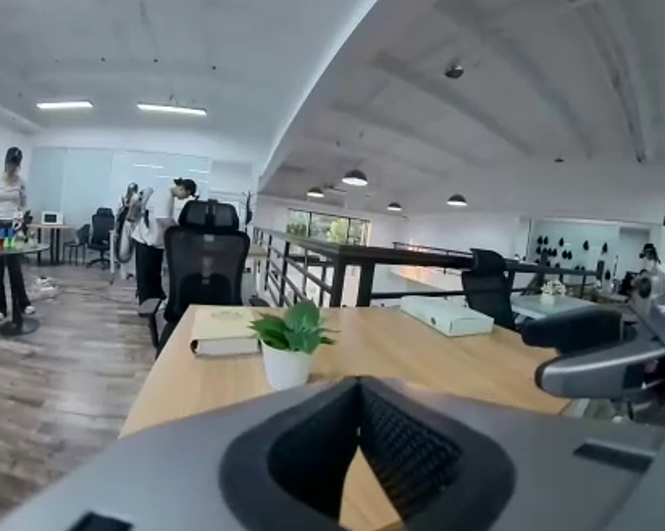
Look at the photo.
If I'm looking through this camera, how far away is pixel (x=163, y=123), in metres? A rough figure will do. 4.03
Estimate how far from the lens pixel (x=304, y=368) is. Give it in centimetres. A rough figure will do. 42
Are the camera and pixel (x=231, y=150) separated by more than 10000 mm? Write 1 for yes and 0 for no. 0
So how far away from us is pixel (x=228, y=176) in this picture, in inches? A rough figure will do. 191
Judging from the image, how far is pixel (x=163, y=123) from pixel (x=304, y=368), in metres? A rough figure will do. 5.85
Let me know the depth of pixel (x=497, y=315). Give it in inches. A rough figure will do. 49
